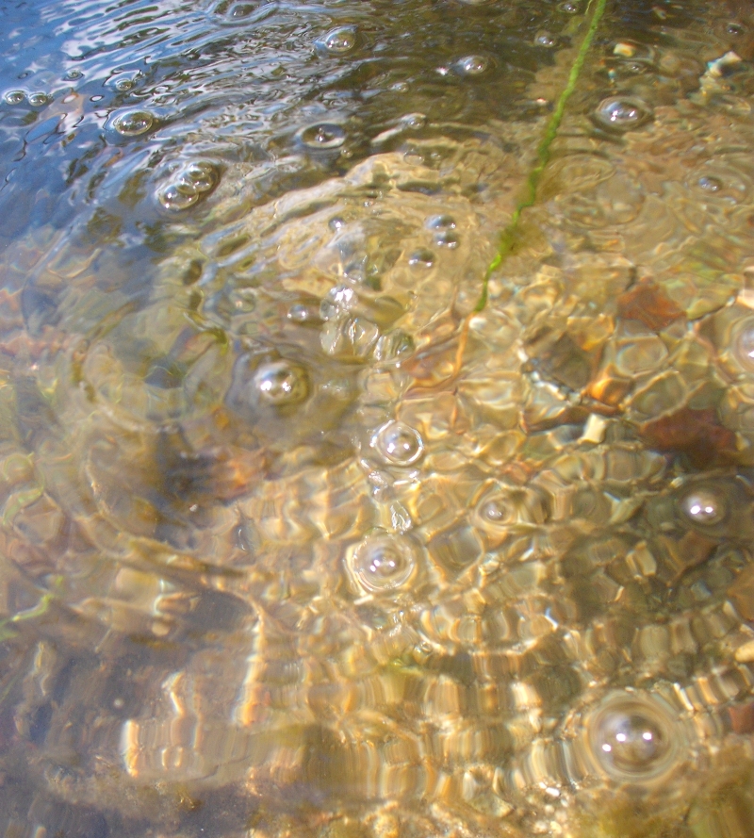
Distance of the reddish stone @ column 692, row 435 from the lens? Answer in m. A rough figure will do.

Its depth is about 0.43 meters.

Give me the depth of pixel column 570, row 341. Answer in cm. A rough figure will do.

Estimated at 46 centimeters.

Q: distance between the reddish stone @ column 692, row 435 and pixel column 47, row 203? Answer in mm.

Close to 347 millimeters.

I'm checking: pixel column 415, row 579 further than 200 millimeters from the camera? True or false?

True.

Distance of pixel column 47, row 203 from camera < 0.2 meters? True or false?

False.

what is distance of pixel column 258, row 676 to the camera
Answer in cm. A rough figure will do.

39 centimeters or so.

